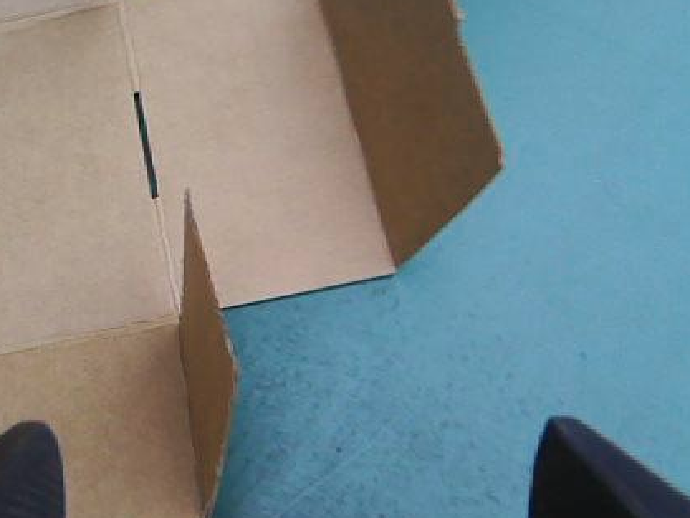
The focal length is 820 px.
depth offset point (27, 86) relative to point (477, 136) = 9.6 cm.
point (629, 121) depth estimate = 42.8 cm.
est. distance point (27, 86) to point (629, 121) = 30.4 cm.
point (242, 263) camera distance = 38.0 cm.
